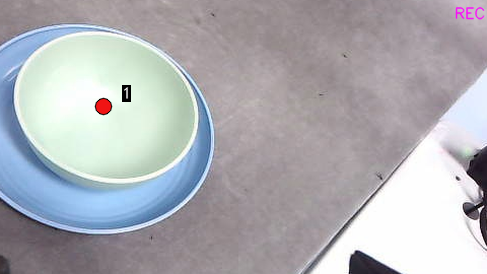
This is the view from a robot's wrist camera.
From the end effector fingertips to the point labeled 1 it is 298 millimeters.
